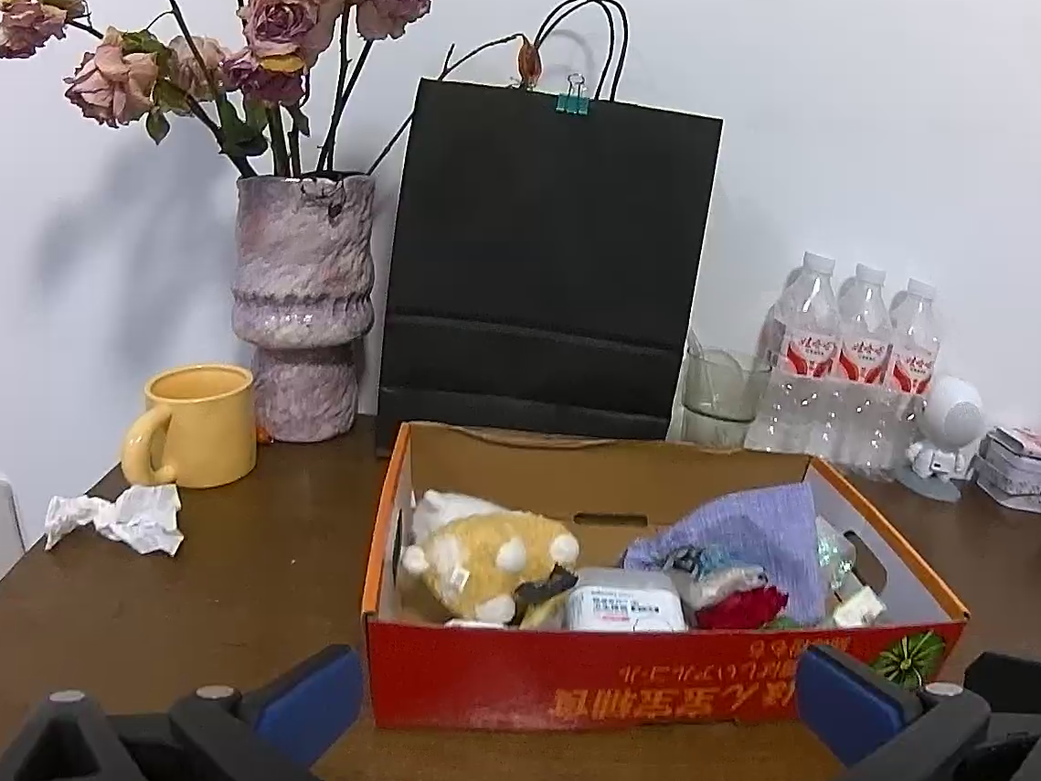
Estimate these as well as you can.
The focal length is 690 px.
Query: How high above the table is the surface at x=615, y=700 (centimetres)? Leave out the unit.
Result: 2.6
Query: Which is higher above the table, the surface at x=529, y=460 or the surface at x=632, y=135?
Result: surface at x=632, y=135
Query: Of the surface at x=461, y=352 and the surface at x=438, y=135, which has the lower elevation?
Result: surface at x=461, y=352
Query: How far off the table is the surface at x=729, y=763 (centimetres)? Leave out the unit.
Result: 0.0
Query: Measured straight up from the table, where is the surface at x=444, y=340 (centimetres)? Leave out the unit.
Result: 11.0
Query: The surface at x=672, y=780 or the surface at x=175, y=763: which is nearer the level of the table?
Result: surface at x=672, y=780
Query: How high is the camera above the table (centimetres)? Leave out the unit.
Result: 25.8
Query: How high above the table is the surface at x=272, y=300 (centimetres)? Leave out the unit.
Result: 13.7
